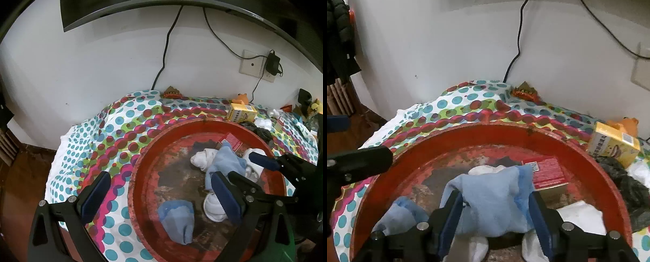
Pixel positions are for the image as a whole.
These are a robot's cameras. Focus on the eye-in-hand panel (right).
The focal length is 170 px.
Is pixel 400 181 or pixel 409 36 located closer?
pixel 400 181

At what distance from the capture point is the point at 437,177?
0.740 ft

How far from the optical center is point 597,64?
0.843ft

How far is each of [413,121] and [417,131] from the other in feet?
0.136

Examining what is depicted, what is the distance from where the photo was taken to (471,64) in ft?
1.489

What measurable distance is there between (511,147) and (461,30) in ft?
1.191

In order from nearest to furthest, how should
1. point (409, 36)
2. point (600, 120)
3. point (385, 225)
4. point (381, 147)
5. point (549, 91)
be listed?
point (381, 147)
point (385, 225)
point (600, 120)
point (549, 91)
point (409, 36)

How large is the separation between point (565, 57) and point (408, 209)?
37.3 centimetres

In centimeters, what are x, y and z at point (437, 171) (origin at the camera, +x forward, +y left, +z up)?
(23.6, 7.8, -6.0)

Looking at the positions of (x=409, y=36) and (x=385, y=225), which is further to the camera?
(x=409, y=36)

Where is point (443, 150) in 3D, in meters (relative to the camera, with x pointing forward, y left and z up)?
(0.258, 0.074, -0.031)

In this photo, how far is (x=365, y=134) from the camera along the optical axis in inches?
50.88

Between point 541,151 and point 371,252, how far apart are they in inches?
9.34

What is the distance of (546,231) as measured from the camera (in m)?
0.070

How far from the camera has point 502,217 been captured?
0.117 m

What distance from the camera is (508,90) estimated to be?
0.397 m

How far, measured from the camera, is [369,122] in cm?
137.3
